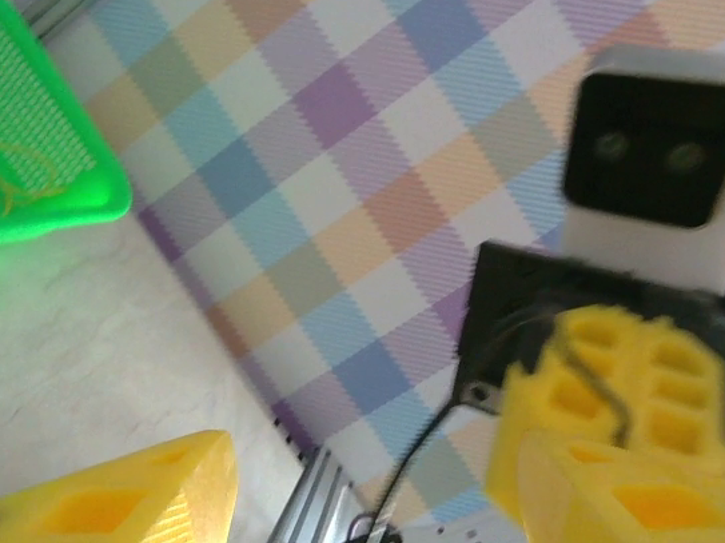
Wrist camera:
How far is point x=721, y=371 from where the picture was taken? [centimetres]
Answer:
Looks like 12.0 cm.
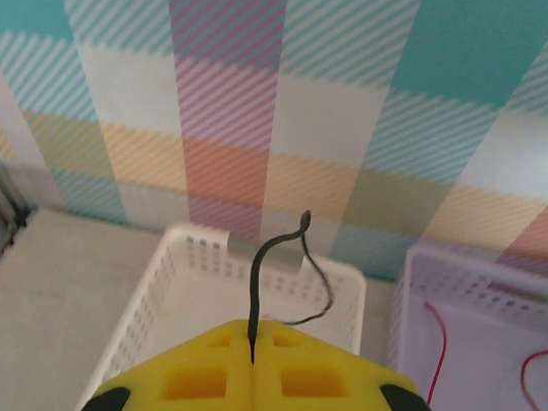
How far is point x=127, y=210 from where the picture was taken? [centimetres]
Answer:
Looks like 50.0 cm.
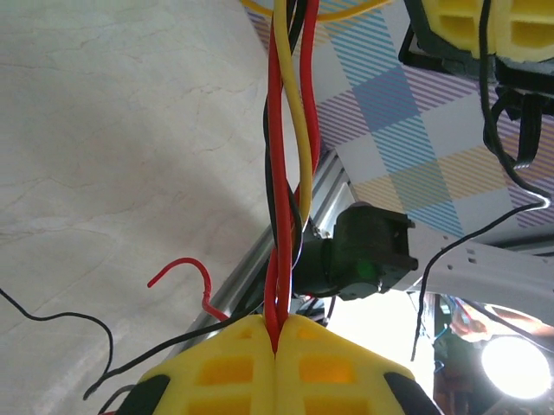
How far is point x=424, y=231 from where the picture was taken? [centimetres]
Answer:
Looks like 34.4 cm.
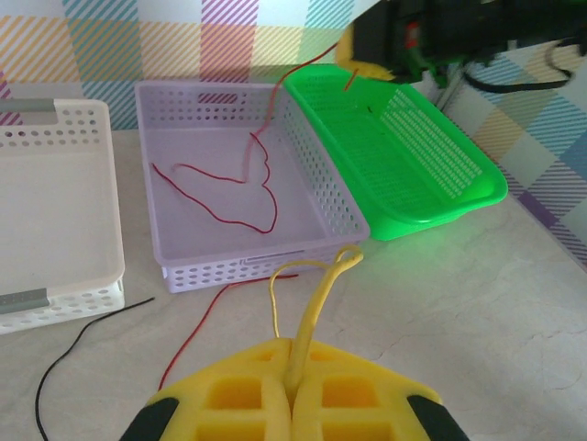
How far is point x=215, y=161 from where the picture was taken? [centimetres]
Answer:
Looks like 58.0 cm.
